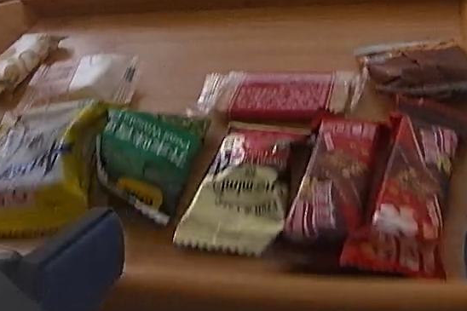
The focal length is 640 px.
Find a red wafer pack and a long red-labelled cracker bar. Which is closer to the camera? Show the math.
Red wafer pack: pixel (244, 96), depth ≈ 30.0 cm
Long red-labelled cracker bar: pixel (329, 204), depth ≈ 21.6 cm
Comparison: 21.6 < 30.0
Answer: long red-labelled cracker bar
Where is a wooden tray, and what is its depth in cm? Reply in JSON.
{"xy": [187, 31], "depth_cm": 38.6}
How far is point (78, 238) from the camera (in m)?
0.12
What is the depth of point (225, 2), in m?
0.40
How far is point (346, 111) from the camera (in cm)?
28.1
